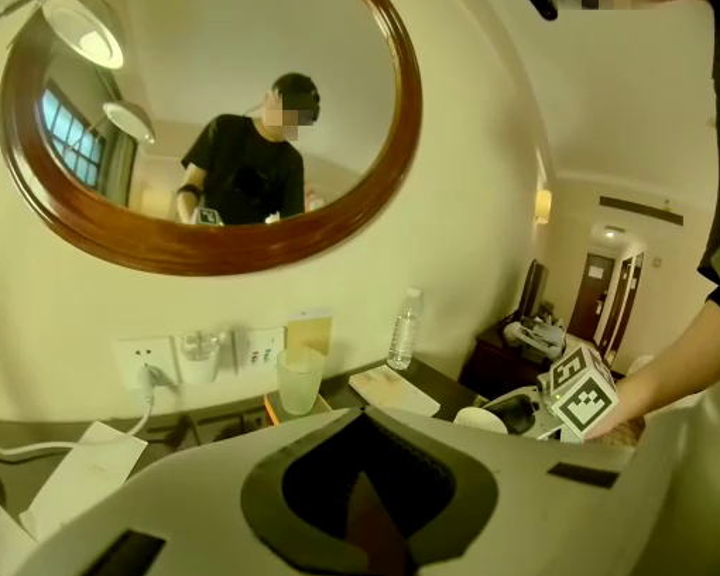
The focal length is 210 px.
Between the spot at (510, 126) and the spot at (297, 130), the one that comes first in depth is the spot at (297, 130).
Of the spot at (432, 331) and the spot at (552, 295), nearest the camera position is the spot at (432, 331).
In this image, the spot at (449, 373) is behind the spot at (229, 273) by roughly 74.6 cm.
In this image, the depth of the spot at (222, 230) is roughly 26.8 cm.
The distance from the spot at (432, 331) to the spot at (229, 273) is 68.6 cm.
